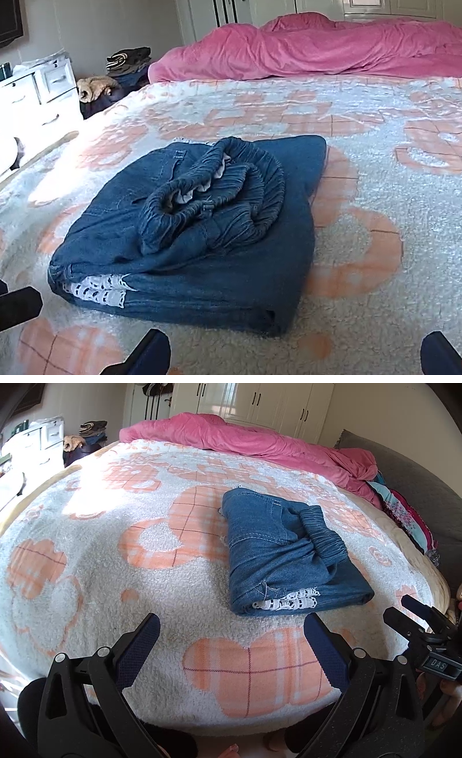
- Could you tell me how far apart the spot at column 201, row 227 and the pink duvet at column 399, row 47 really are?
- 79.9 centimeters
- Could you tell me how far apart the spot at column 257, row 337 and the spot at column 134, row 313 really are?
- 8.2 centimeters
- Could you tell me how far apart the spot at column 440, row 349 and the spot at column 455, row 108 really are?
- 48.8 centimeters
